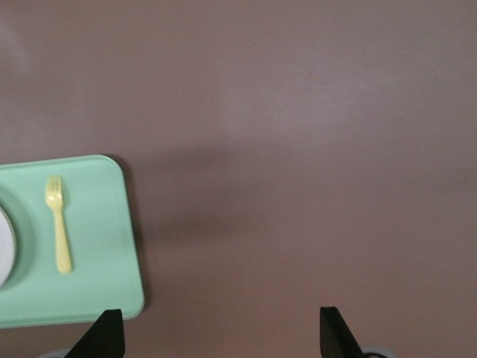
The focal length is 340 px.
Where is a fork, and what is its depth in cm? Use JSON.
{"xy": [54, 193], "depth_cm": 51.1}
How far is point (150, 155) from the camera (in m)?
0.50
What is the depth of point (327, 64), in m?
0.47
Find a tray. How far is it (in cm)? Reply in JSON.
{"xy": [37, 295], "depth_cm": 54.7}
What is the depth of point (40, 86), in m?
0.49
